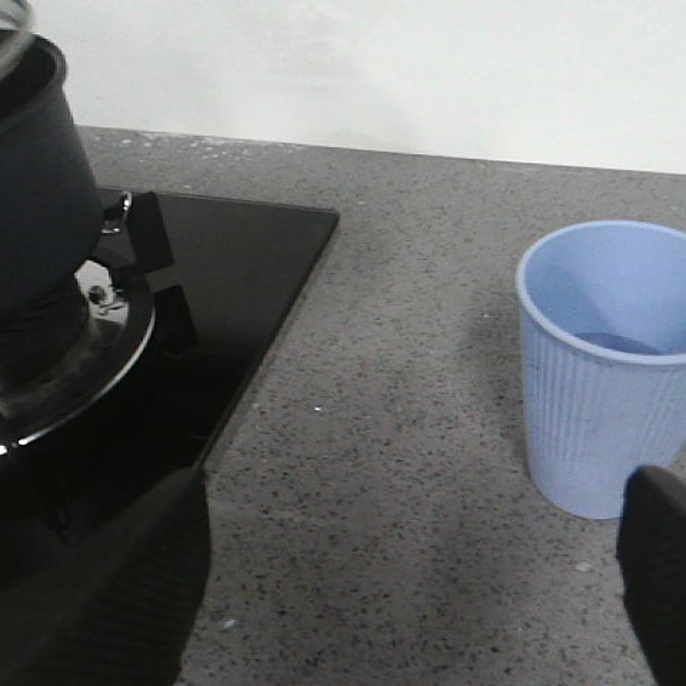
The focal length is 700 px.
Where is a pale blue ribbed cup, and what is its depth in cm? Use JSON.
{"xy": [635, 359], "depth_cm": 22.2}
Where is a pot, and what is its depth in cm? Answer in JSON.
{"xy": [19, 187], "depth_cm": 28.0}
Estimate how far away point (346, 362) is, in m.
0.374
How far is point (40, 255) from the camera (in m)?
0.301
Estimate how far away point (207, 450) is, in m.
0.323
